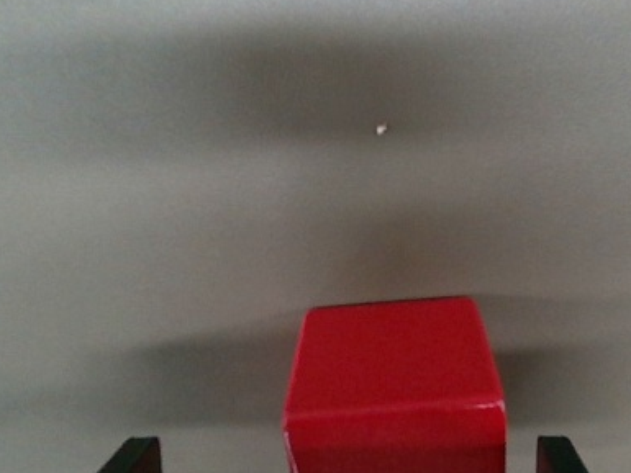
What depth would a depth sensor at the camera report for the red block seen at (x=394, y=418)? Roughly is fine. around 14 cm
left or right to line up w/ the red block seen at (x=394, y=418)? right
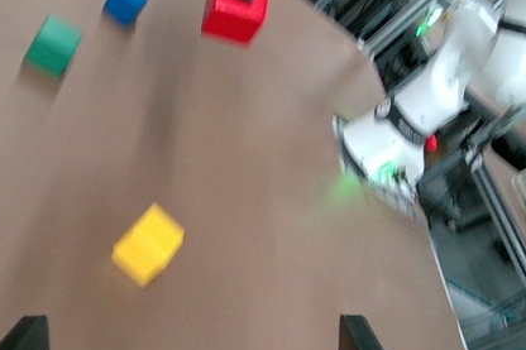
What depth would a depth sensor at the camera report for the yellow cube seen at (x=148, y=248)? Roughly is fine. around 53 cm
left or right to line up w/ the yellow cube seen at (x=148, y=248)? left
